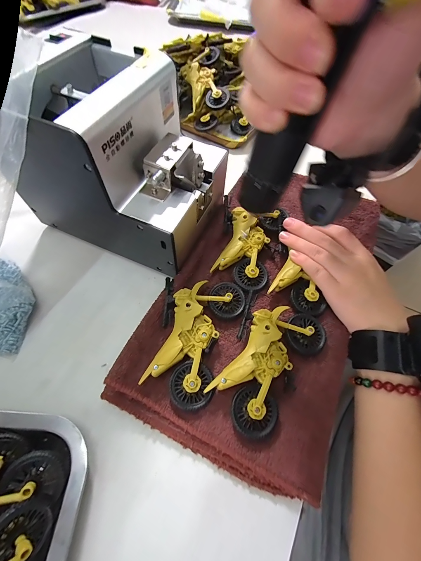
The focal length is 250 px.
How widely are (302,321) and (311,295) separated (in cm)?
2.8

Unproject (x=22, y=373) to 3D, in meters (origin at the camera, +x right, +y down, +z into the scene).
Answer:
(-0.162, 0.080, 0.211)

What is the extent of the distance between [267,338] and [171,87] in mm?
236

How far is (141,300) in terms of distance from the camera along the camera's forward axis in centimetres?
25.4

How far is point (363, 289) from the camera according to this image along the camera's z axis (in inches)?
9.27

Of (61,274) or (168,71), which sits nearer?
(168,71)

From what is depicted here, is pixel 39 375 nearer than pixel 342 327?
Yes

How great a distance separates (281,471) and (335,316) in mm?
145

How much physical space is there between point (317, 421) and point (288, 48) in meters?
0.243

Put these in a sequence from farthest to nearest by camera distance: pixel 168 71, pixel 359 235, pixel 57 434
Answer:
pixel 359 235 > pixel 168 71 > pixel 57 434

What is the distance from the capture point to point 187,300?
0.229 meters

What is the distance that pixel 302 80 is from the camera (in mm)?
111

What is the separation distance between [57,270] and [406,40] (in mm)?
319

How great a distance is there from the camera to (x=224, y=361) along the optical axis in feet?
0.738

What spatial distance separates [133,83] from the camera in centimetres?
18.4

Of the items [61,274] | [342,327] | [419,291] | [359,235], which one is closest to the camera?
[342,327]

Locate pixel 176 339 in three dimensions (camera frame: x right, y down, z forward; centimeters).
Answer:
(-3.0, 5.1, 21.5)

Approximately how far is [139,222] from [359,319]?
22.0 cm

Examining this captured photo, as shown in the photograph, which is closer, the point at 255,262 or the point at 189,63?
the point at 255,262

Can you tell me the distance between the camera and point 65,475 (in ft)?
0.571

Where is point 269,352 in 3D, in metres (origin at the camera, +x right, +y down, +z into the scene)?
(0.052, 0.063, 0.216)

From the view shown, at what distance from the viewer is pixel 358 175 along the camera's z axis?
179 millimetres

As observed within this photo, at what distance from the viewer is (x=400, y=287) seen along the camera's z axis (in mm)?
1106
